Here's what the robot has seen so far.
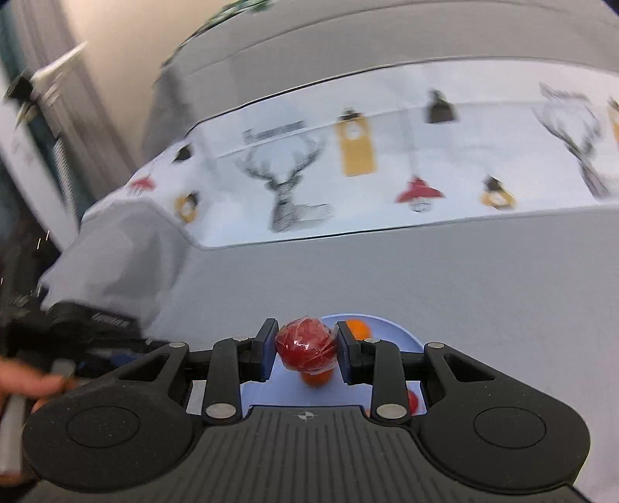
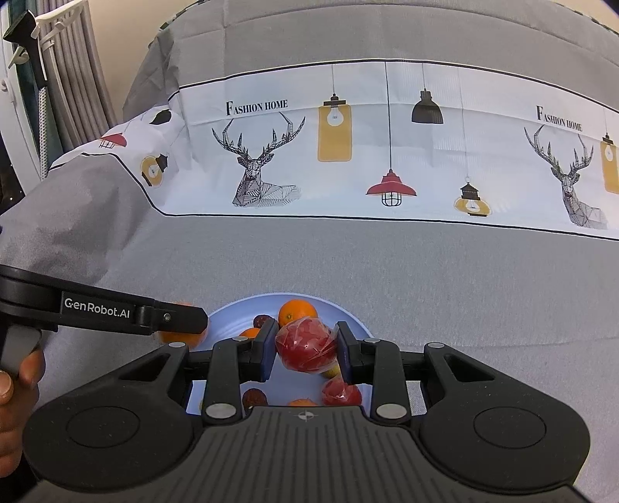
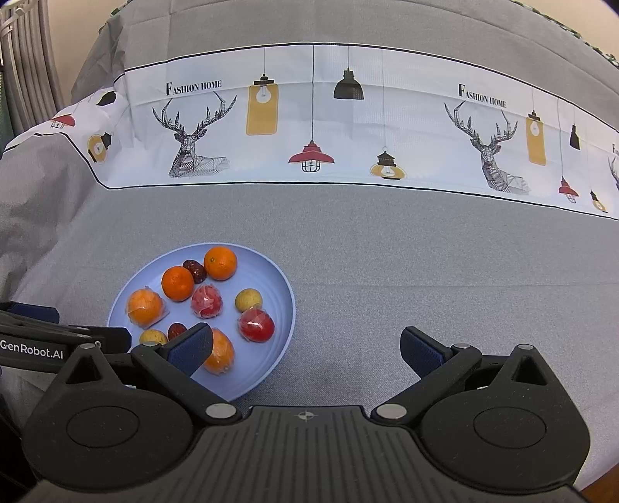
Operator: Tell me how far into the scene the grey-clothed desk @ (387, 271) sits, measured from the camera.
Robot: 33.1cm
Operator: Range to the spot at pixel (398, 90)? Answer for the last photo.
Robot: 48.1cm
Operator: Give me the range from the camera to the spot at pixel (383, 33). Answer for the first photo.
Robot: 39.9cm
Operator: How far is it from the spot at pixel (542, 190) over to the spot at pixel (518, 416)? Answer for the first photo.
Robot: 50.3cm
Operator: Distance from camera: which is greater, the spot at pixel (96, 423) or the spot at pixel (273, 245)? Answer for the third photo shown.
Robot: The spot at pixel (273, 245)
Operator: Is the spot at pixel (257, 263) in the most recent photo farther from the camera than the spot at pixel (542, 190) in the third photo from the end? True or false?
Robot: False
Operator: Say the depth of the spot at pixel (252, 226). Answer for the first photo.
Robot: 56.6cm
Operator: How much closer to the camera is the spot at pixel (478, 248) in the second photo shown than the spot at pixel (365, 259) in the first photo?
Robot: 6.7cm
